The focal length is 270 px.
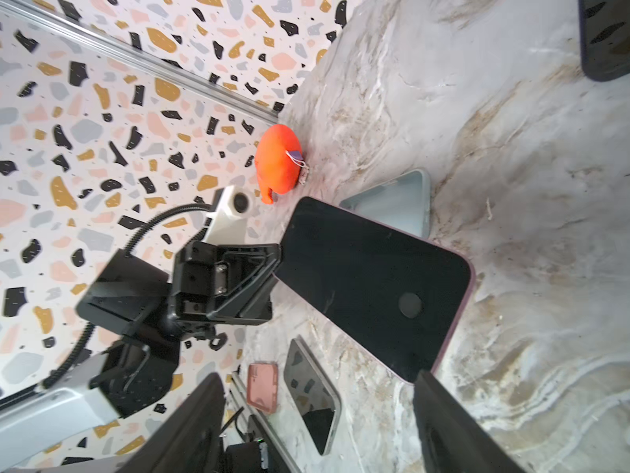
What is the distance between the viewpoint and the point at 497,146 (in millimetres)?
208

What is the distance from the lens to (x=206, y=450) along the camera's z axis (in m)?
0.081

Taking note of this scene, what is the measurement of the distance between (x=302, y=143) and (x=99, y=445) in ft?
2.549

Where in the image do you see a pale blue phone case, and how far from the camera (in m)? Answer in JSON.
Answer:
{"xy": [396, 202], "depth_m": 0.292}

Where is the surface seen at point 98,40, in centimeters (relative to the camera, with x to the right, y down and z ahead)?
(-52.1, -44.2, 64.4)

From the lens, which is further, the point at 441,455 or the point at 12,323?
the point at 12,323

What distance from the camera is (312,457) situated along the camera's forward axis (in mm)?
348

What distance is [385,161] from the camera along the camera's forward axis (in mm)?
328

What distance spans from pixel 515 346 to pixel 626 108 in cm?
14.7

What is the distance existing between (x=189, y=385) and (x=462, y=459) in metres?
0.795

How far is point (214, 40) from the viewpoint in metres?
0.630

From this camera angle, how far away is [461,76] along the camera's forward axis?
25.1 centimetres

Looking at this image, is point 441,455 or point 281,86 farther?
point 281,86

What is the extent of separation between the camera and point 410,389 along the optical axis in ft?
0.780

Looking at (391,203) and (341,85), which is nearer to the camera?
(391,203)

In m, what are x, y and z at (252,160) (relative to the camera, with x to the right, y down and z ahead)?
(-0.195, -0.224, 0.833)

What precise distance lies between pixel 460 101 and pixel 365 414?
0.308 m

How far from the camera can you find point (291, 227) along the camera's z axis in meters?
0.229
